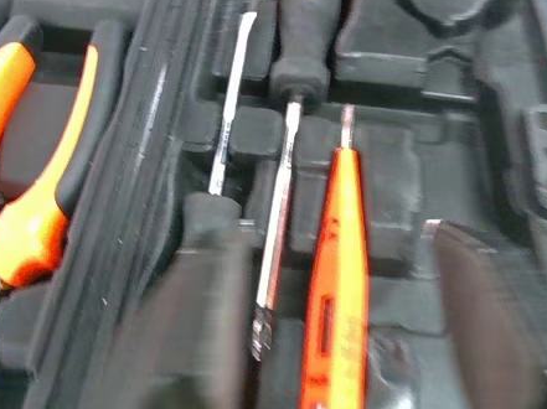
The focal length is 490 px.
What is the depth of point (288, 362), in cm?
14.2
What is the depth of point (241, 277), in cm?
8.6
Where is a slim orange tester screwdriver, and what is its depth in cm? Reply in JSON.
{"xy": [335, 310], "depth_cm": 13.8}
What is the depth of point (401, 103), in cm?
19.4
